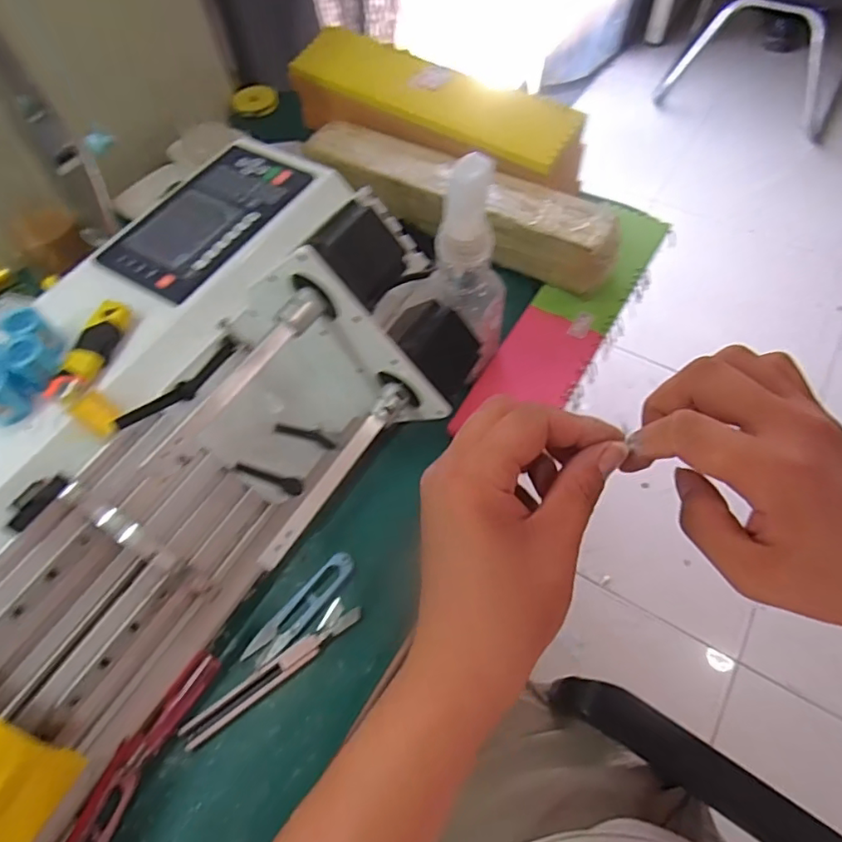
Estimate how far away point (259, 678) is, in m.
0.391
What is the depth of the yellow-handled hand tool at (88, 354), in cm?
37.8
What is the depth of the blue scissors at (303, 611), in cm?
42.0
